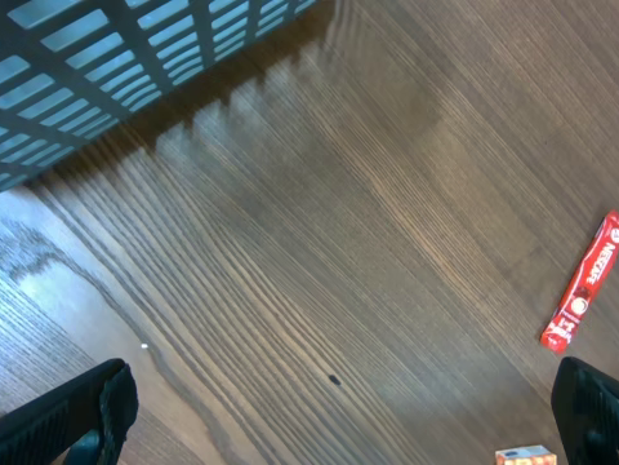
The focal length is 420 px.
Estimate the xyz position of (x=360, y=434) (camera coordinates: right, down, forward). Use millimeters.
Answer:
(48, 190, 389)

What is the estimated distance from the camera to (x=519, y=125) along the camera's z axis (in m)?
0.403

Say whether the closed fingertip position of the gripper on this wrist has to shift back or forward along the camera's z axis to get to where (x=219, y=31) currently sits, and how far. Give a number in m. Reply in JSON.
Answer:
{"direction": "forward", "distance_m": 0.173}

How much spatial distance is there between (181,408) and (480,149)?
0.365 meters

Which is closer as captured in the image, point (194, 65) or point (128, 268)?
point (194, 65)

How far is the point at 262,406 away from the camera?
0.378m

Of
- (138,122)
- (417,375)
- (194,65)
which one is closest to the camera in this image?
(194,65)

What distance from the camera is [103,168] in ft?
1.180

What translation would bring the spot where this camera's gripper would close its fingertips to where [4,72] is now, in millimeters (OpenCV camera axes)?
(-129, -98, 82)

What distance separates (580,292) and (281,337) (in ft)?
0.997

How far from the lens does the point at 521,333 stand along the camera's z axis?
406mm

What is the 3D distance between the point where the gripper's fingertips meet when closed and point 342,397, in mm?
315

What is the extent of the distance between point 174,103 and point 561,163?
378mm

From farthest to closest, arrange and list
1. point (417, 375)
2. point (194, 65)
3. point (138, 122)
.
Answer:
1. point (417, 375)
2. point (138, 122)
3. point (194, 65)

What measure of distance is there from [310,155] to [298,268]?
0.101 meters

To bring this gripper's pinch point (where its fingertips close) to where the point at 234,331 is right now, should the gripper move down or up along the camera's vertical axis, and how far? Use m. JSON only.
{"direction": "down", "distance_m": 0.053}

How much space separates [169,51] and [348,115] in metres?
0.177

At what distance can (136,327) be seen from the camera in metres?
0.365

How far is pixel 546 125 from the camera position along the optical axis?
16.01 inches

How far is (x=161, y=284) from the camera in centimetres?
36.6

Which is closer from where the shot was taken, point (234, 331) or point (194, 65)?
point (194, 65)

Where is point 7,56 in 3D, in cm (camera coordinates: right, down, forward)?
(-11.5, -6.7, 16.8)

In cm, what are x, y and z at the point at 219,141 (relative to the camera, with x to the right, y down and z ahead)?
(-7.7, -7.9, 37.0)

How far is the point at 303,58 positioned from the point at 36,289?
0.971 feet

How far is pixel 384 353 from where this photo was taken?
39.0cm

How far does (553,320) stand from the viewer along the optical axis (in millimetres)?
405

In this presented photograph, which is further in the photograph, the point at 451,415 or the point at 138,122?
the point at 451,415
